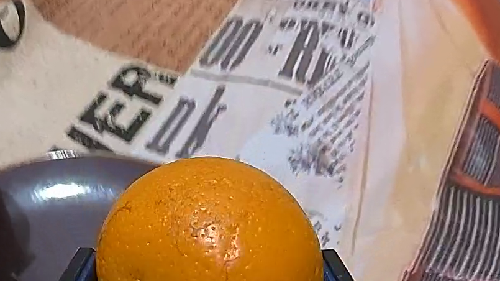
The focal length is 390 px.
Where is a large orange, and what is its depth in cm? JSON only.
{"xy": [209, 259], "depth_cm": 8.6}
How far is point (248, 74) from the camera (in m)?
0.242
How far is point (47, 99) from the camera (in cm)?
24.1
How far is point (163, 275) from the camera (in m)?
0.087
